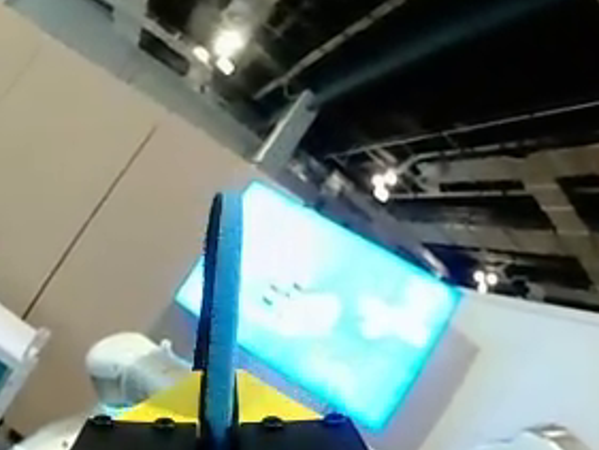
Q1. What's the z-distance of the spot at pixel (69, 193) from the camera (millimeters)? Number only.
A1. 1866

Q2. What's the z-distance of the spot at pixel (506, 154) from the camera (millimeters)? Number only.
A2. 6181

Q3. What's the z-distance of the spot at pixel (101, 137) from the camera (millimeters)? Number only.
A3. 1926

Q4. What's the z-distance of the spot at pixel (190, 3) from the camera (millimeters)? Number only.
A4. 6710

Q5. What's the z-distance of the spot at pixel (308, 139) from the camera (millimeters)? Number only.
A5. 8432

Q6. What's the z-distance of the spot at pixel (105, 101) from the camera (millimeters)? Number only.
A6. 1945

